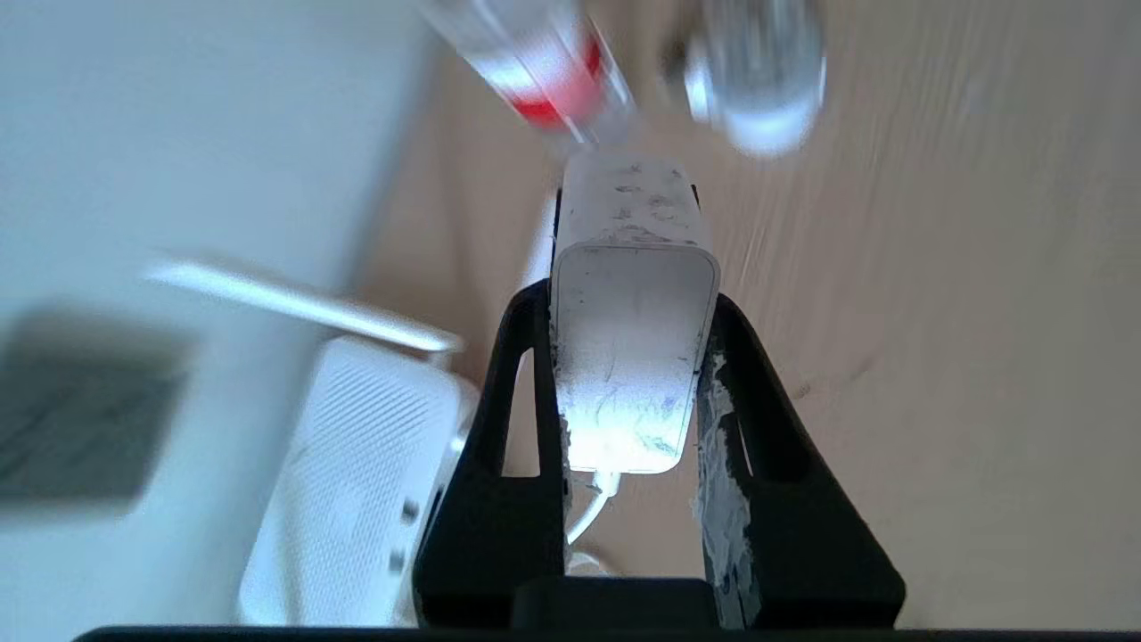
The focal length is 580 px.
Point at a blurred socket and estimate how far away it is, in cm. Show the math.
Pixel: (79, 419)
Opposite edges: (95, 313), (95, 507)
Size in pixels = 507 - 313 = 194 px
Actual size ≈ 11.7 cm
Depth = focal length * actual size / size in pixels = 580 * 11.7 / 194 = 35.0 cm
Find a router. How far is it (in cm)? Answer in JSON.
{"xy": [357, 481], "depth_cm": 37.5}
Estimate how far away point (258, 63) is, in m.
0.369
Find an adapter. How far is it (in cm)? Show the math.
Pixel: (631, 357)
Opposite edges: (550, 305), (711, 323)
Size in pixels = sqrt((711 - 550)^2 + (323 - 305)^2) = 162 px
Actual size ≈ 3.1 cm
Depth = focal length * actual size / size in pixels = 580 * 3.1 / 162 = 11.1 cm
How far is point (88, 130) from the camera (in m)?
0.302
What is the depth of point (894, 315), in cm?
29.6
